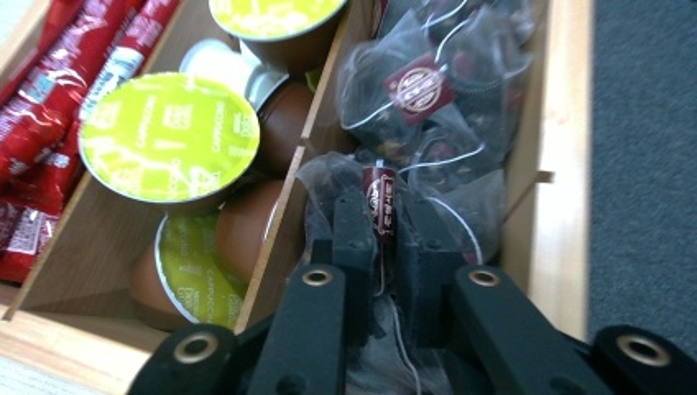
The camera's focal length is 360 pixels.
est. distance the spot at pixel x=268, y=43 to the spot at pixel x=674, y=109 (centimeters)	102.3
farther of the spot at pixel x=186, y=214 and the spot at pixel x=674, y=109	spot at pixel x=674, y=109
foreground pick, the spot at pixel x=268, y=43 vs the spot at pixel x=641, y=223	spot at pixel x=268, y=43
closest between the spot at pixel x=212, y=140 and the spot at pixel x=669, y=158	spot at pixel x=212, y=140
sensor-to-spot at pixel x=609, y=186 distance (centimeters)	75.7
